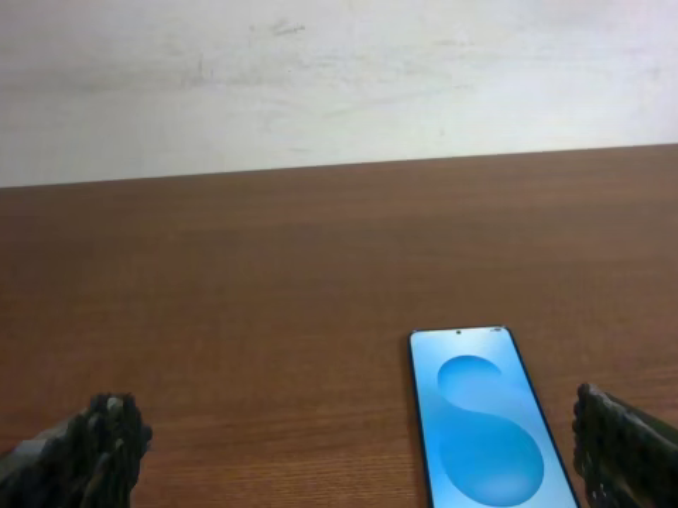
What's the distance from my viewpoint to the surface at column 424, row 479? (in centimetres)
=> 25.7 centimetres
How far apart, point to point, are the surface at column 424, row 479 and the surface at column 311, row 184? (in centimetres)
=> 40.9 centimetres
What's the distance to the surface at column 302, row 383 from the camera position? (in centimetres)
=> 32.4 centimetres
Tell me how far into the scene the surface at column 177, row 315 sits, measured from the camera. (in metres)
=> 0.398 metres
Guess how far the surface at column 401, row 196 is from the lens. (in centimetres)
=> 54.6 centimetres
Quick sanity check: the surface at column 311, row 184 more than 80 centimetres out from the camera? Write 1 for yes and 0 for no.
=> 0
